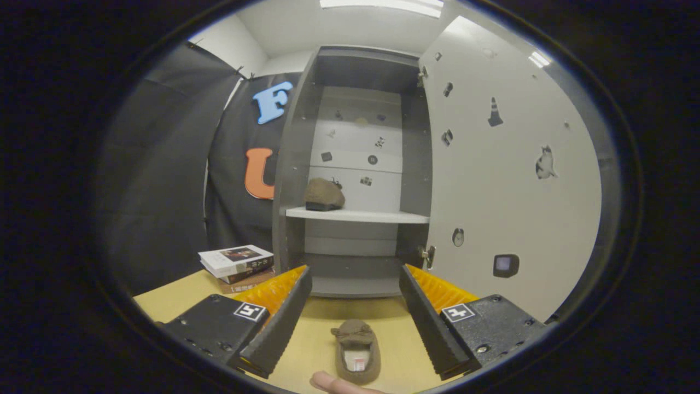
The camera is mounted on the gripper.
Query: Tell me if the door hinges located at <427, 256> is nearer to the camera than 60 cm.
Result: Yes
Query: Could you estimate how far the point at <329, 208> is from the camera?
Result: Approximately 39.8 cm.
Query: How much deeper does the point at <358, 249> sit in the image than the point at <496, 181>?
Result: Around 40.6 cm deeper.
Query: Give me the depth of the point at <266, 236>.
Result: Estimated at 80.7 cm.
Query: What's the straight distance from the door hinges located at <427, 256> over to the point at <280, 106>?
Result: Close to 111.3 cm.
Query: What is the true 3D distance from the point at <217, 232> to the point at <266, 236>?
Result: ~32.4 cm
